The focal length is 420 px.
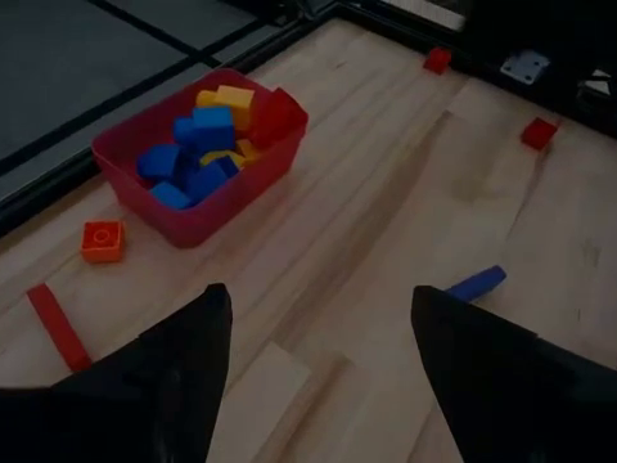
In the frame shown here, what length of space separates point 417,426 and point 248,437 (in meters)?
0.130

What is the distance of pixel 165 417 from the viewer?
0.062m

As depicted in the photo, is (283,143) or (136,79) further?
(136,79)

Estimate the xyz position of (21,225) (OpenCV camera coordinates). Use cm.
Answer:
(-26.8, -0.5, 37.4)

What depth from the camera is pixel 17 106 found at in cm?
170.4

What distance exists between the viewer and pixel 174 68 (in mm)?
2024

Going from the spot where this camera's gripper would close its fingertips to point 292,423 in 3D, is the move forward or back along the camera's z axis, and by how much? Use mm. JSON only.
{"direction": "forward", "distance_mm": 199}

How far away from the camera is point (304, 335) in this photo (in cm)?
35.4

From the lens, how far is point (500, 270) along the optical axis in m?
0.399

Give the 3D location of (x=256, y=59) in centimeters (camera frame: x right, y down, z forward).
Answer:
(-7.4, -24.2, 58.4)

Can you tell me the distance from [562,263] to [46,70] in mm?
2210

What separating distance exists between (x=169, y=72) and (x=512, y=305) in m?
2.009

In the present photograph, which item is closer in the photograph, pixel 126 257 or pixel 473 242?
pixel 126 257

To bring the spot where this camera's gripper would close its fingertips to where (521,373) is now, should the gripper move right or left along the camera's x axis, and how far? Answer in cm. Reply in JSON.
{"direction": "right", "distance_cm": 2.8}

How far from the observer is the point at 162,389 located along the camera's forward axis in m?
0.060

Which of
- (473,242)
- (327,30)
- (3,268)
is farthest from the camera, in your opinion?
(327,30)

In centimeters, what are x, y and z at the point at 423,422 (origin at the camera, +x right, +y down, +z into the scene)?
(8.9, 14.9, 32.5)

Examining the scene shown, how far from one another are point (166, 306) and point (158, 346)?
0.301 meters

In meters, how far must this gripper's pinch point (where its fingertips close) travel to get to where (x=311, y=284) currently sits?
0.277

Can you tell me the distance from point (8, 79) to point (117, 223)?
1.977 metres

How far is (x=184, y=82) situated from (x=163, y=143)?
1710 millimetres

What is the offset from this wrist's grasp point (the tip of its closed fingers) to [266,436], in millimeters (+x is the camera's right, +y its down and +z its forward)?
(-36, 130, 191)

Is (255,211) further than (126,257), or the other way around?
(255,211)

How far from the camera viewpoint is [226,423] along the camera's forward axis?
0.301 m

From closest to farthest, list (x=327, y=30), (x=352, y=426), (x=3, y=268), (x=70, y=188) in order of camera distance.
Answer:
(x=352, y=426) → (x=3, y=268) → (x=70, y=188) → (x=327, y=30)

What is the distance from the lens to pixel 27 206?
37.2cm

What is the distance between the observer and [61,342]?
0.299m
